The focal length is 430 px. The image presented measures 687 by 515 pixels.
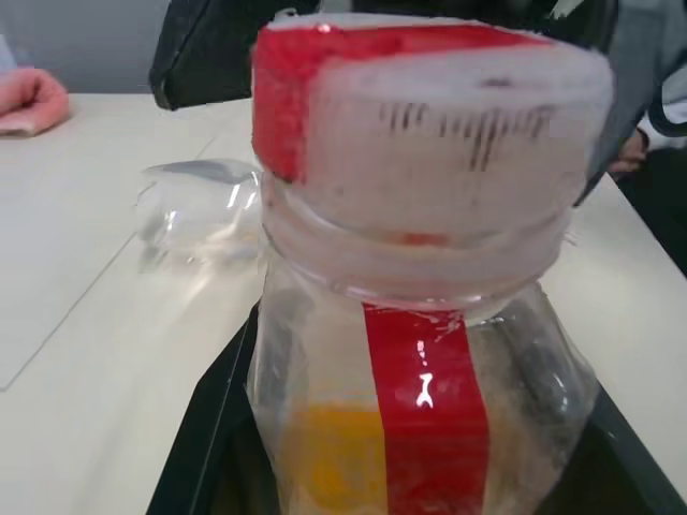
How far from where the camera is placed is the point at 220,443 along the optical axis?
57 millimetres

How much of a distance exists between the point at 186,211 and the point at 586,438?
0.892 feet

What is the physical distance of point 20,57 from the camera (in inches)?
25.78

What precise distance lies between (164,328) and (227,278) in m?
0.052

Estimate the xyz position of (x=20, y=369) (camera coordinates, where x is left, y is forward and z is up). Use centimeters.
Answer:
(18.5, 23.7, -6.3)

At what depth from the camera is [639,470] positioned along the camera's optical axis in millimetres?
57

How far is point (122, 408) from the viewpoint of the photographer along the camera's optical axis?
21.4 cm

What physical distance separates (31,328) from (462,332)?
11.57 inches

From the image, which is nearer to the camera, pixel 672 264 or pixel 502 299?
pixel 502 299

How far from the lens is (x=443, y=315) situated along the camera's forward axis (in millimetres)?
60

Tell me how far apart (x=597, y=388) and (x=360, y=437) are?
1.49 inches

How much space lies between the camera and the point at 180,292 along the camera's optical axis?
10.95 inches

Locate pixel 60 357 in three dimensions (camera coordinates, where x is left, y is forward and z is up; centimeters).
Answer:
(16.6, 24.2, -5.8)

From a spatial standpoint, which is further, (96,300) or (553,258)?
(96,300)

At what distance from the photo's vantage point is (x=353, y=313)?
0.061m

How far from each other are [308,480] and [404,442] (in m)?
0.015

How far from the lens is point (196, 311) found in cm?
26.5

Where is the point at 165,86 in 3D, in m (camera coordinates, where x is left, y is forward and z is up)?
(0.031, 0.073, 0.031)

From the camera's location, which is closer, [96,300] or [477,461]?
[477,461]

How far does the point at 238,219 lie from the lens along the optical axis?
285 millimetres
